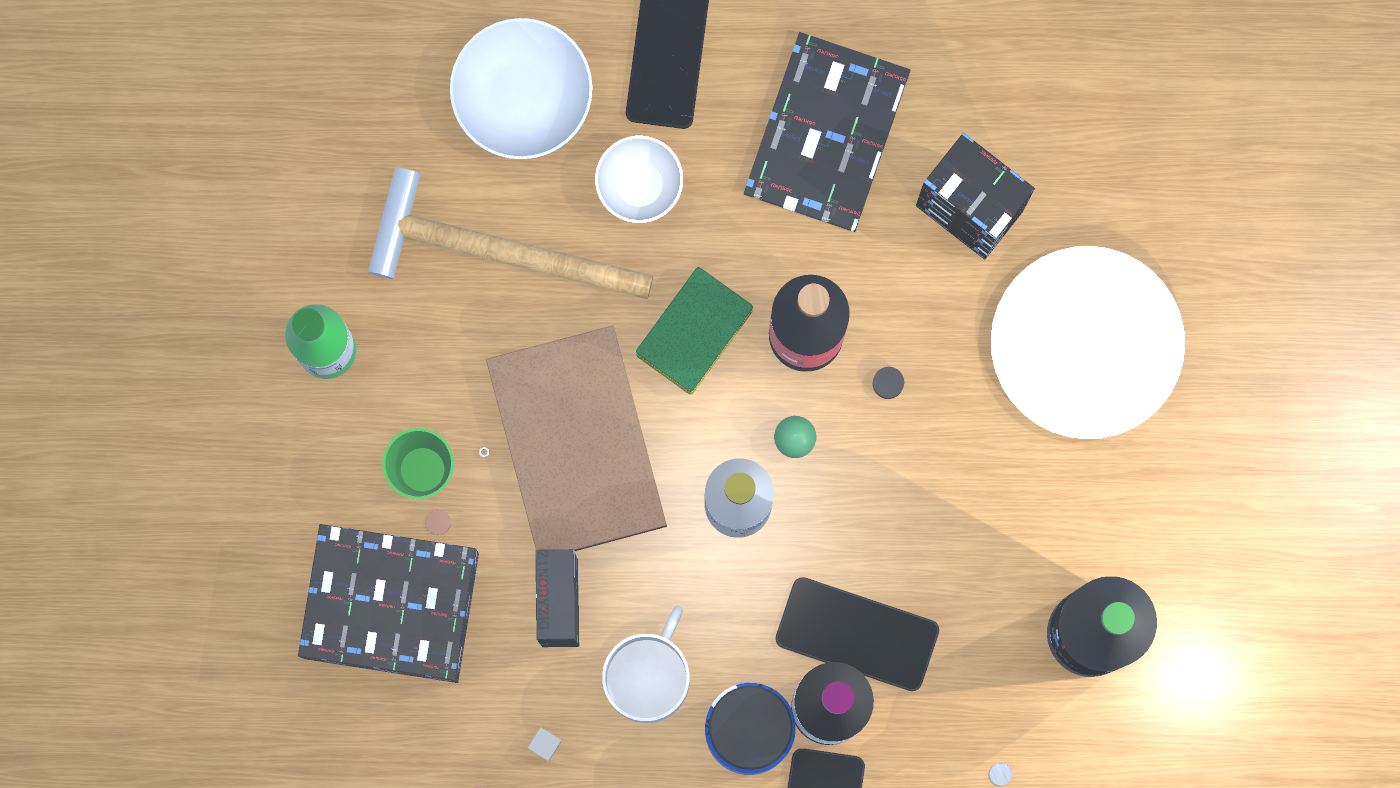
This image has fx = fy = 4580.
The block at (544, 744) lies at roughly 4.58 m from the camera.
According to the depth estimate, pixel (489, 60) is 4.67 m from the camera.
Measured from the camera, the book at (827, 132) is 4.65 m away.
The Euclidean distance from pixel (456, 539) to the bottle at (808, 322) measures 0.47 m.
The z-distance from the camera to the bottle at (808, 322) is 4.40 m.
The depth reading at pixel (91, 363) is 4.64 m.
